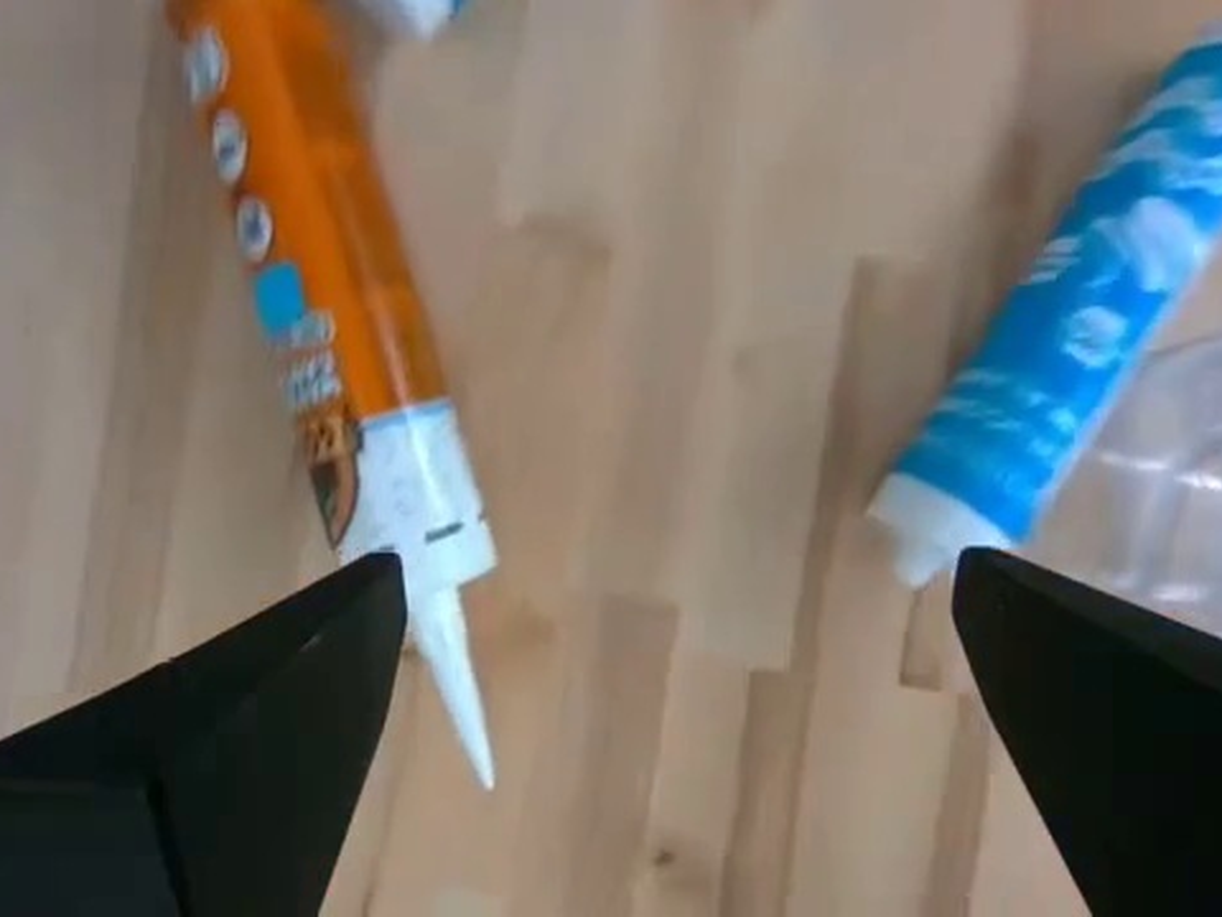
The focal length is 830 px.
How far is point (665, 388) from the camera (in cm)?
29.8
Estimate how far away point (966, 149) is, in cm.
30.7
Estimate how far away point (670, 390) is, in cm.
29.8
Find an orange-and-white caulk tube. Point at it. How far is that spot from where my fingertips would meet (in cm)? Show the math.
Where the fingertips would meet: pixel (699, 593), depth: about 10.9 cm
Orange-and-white caulk tube: pixel (263, 52), depth: about 23.5 cm
Forward = object depth - fingertip depth = 23.5 - 10.9 = 12.6 cm
Right of the fingertips: about -11.2 cm
Down from the fingertips: about -13.3 cm
Total distance = sqrt(forward^2 + right^2 + down^2) = sqrt(12.6^2 + (-11.2)^2 + (-13.3)^2) = 21.5 cm
